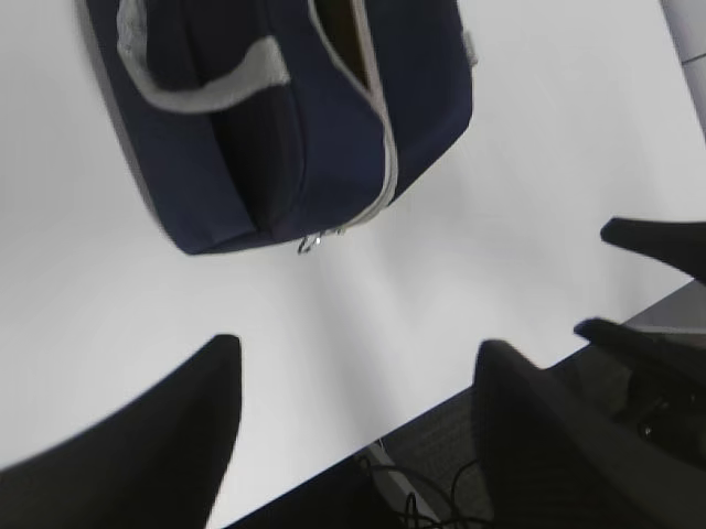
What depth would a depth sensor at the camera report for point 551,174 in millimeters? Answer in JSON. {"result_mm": 548}
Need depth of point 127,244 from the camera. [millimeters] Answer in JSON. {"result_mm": 352}
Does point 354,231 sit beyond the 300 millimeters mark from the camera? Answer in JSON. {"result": true}
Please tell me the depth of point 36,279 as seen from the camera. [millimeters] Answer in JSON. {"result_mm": 326}
